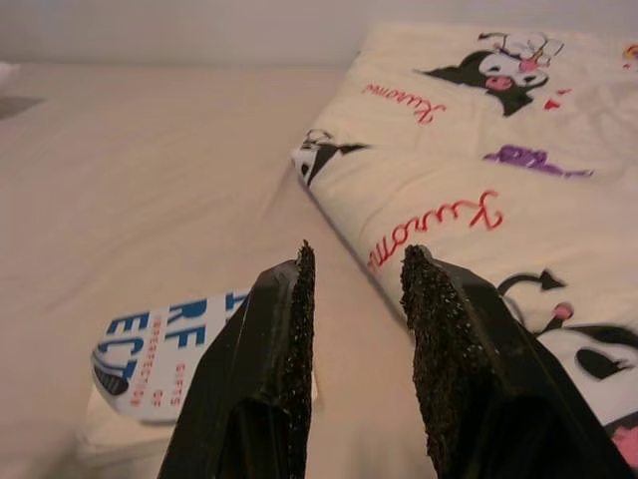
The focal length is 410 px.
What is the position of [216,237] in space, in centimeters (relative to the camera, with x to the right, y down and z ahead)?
(-12.6, 0.2, 51.7)

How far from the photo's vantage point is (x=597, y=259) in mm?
299

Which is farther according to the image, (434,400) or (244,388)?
(434,400)

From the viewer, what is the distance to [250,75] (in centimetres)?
87.3

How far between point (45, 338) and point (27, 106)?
66.8 cm

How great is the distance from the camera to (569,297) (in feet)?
0.908

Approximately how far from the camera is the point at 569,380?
6.3 cm

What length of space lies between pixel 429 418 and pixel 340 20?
0.880 meters

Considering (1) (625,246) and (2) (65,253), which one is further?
(2) (65,253)

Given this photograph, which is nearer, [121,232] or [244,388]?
[244,388]

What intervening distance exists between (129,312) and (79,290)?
0.082 m

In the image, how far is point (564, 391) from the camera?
6.1 centimetres

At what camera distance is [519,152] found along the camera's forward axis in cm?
51.3

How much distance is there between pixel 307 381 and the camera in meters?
0.079

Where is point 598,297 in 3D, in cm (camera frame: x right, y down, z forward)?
(19.1, 4.2, 27.4)

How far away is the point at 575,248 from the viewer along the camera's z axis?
30.9 centimetres

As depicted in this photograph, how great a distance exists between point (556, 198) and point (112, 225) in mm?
530

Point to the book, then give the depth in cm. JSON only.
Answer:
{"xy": [164, 344], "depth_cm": 39.3}
